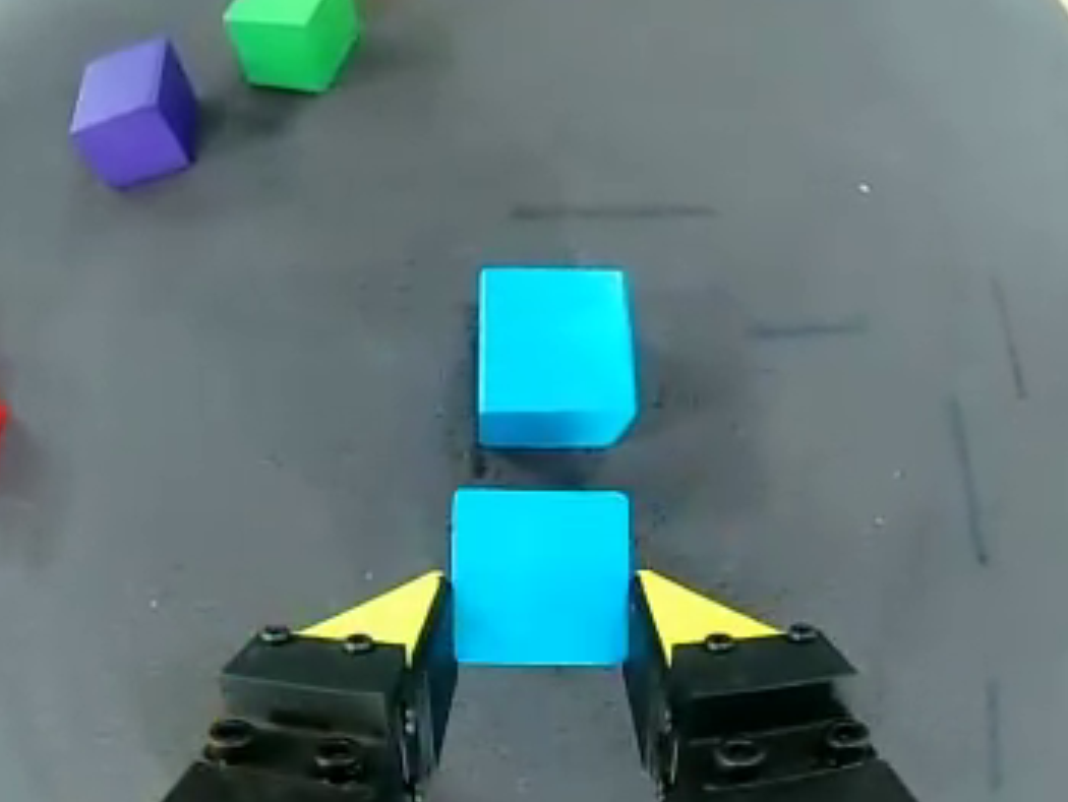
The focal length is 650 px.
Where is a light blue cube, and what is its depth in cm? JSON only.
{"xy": [538, 559], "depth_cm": 10.1}
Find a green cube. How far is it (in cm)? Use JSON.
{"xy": [288, 19], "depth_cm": 15.3}
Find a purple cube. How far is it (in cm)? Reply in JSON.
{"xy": [132, 132], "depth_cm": 14.5}
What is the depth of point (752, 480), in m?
0.147
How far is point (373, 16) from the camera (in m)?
0.194
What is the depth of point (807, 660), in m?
0.072
